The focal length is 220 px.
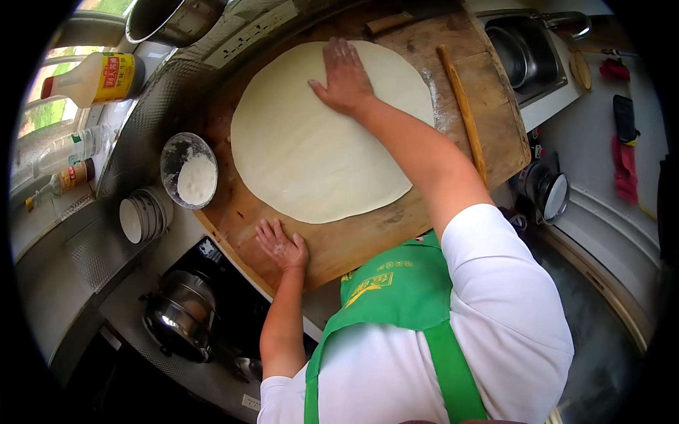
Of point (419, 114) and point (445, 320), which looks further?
point (419, 114)

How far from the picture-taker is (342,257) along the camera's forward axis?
0.61 m

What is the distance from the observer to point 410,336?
0.634ft

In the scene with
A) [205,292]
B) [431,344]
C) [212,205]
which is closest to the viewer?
[431,344]

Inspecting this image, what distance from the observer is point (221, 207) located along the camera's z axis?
1.737ft

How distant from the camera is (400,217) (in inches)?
21.77

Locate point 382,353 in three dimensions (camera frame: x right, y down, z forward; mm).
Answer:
(42, 155, 196)

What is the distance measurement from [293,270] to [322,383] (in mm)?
356

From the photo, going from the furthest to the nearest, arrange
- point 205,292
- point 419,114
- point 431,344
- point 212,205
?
point 205,292, point 212,205, point 419,114, point 431,344

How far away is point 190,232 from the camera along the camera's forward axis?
2.065 feet

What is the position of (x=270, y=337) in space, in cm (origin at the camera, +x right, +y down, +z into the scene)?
(-14.5, 25.7, 36.8)

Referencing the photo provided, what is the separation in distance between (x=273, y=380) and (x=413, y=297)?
26.8 cm

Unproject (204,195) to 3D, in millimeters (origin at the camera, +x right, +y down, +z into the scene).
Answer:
(-346, -37, 466)

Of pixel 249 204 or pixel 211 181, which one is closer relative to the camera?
pixel 211 181

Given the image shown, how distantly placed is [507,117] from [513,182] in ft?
3.71

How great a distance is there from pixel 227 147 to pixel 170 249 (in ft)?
1.79

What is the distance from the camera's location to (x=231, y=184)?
1.653 feet

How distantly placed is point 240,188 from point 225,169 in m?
0.07

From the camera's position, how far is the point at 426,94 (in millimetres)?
426

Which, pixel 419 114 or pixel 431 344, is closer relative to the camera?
pixel 431 344

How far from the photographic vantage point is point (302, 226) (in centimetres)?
56.2

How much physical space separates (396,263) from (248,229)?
0.40 metres

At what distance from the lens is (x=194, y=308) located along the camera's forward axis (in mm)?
547
